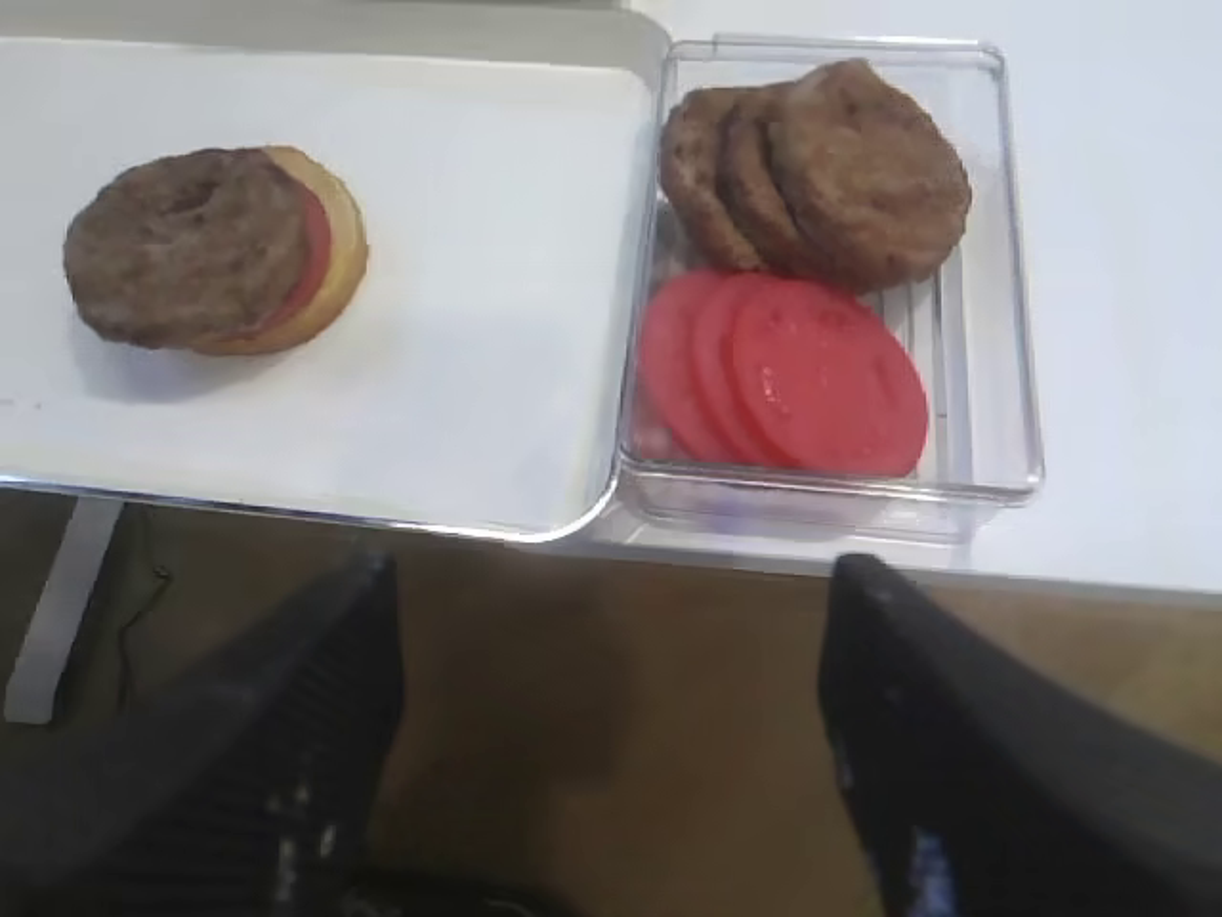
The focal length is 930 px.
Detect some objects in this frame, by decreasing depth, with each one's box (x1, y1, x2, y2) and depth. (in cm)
1. white tray: [0, 0, 666, 541], 41.6 cm
2. red tomato slice: [233, 181, 332, 340], 37.1 cm
3. clear plastic container: [619, 38, 1044, 543], 36.6 cm
4. brown burger patty: [63, 149, 309, 348], 35.4 cm
5. brown burger patty: [659, 88, 766, 271], 34.5 cm
6. brown burger patty: [769, 59, 972, 290], 34.1 cm
7. brown burger patty: [718, 84, 817, 275], 33.2 cm
8. red tomato slice: [731, 281, 928, 476], 32.9 cm
9. red tomato slice: [640, 271, 737, 462], 32.1 cm
10. red tomato slice: [691, 273, 787, 466], 32.0 cm

